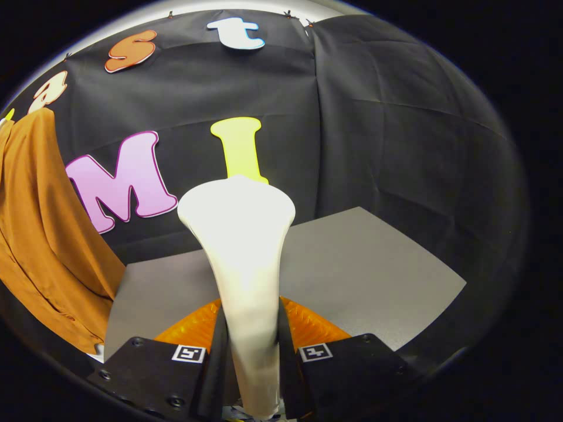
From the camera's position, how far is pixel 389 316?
0.591 ft

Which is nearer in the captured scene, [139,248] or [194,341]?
[194,341]

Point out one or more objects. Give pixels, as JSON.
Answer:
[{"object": "white garment steamer", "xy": [241, 251]}, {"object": "brown-orange shirt", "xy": [40, 234]}]

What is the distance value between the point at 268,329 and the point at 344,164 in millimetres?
741

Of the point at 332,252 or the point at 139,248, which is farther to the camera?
the point at 139,248

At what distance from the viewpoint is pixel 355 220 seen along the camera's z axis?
14.76 inches

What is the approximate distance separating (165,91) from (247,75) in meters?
0.28

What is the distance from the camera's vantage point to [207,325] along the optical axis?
0.09m

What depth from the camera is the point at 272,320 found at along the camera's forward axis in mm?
106

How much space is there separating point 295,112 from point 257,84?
18.7cm

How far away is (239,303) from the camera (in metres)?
0.10

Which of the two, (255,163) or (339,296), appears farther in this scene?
(255,163)

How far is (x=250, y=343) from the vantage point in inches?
3.72

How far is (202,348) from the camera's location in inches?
2.37

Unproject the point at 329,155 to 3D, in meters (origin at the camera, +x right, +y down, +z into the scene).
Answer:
(0.199, -0.255, 0.726)

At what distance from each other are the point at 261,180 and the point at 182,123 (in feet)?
1.21

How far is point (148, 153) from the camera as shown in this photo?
0.48 m

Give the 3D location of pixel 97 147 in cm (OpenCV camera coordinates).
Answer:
(-57.4, -25.4, 36.7)
